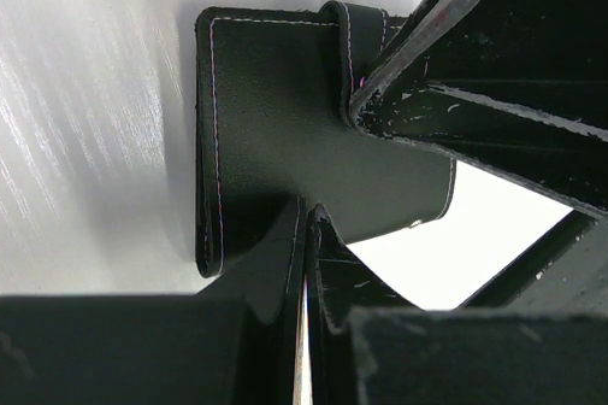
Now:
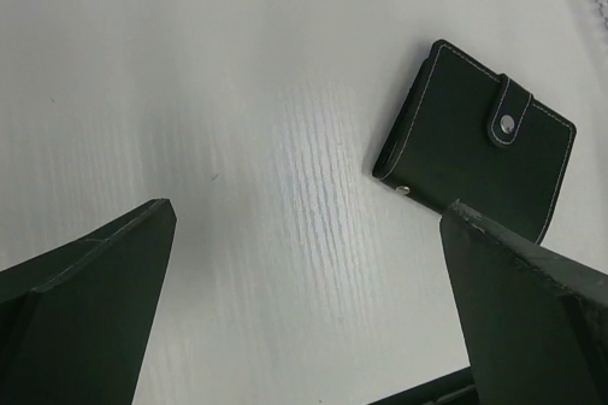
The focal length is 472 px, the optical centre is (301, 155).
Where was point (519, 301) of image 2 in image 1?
on the gripper
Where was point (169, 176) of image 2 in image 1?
out of view
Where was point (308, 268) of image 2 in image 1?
hidden
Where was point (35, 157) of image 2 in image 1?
out of view
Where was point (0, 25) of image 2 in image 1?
out of view
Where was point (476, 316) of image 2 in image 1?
on the gripper
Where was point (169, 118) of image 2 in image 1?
out of view
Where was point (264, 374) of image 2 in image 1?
out of view
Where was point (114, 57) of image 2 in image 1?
out of view
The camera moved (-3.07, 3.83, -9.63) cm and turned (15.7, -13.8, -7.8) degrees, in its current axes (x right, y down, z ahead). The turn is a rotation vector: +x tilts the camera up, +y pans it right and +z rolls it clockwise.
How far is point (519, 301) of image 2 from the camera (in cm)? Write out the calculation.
In image 1: it moves with the camera, so can't triangulate
Depth by eye: about 9.5 cm
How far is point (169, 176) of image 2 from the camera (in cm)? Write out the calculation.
In image 1: out of view, so can't triangulate
Depth by eye: about 20.3 cm
